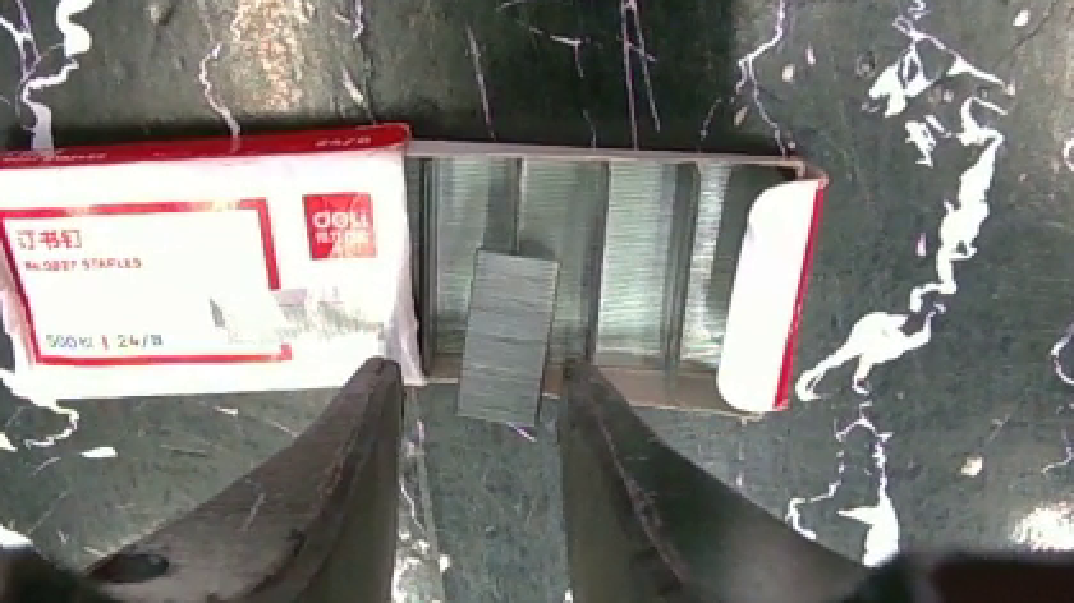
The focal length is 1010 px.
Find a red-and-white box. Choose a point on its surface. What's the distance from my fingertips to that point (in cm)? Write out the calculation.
Where the fingertips would meet: at (484, 394), depth ≈ 14.9 cm
Red-and-white box: at (198, 264), depth ≈ 14.9 cm
Forward = object depth - fingertip depth = 14.9 - 14.9 = 0.0 cm
Right of the fingertips ≈ -4.3 cm
Down from the fingertips ≈ -1.9 cm
Straight-line distance = √(forward² + right² + down²) = √(0.0² + (-4.3)² + (-1.9)²) = 4.7 cm
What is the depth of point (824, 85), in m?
0.14
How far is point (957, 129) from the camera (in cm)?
14.4
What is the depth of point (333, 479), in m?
0.10
